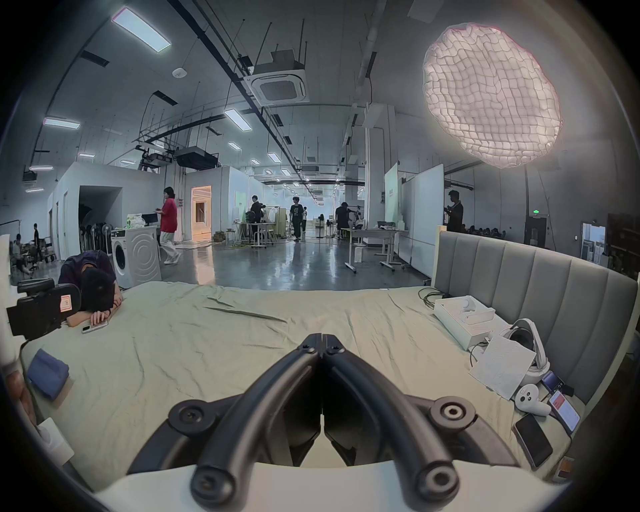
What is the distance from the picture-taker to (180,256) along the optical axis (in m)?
4.218

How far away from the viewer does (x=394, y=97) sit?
4223mm

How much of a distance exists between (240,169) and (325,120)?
160.83 inches

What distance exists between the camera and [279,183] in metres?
6.981

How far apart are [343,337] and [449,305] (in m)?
0.469

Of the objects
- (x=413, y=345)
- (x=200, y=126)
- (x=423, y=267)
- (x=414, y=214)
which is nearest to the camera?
(x=413, y=345)

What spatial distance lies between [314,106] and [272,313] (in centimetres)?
709.3

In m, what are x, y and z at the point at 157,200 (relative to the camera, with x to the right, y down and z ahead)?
(-6.344, -2.181, 5.429)

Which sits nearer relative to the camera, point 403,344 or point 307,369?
point 307,369

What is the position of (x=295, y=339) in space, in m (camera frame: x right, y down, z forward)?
(-0.081, 0.276, 0.591)

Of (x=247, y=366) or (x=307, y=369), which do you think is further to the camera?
(x=247, y=366)

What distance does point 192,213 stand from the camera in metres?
6.547

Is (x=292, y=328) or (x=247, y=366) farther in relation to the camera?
(x=292, y=328)

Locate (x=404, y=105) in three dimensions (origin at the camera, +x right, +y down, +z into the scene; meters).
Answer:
(2.828, -5.016, 4.588)

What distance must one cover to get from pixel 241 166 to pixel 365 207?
5498 mm

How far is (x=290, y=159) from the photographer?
710.2cm

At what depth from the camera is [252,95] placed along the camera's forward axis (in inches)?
121.76

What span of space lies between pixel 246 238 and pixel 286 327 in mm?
6348

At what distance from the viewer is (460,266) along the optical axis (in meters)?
0.795

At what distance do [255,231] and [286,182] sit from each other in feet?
7.815

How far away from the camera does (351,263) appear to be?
373.0cm

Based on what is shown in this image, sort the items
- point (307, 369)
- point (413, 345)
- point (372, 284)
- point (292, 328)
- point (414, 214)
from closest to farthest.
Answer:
point (307, 369)
point (413, 345)
point (292, 328)
point (372, 284)
point (414, 214)

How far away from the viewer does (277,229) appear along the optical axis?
6.790 m
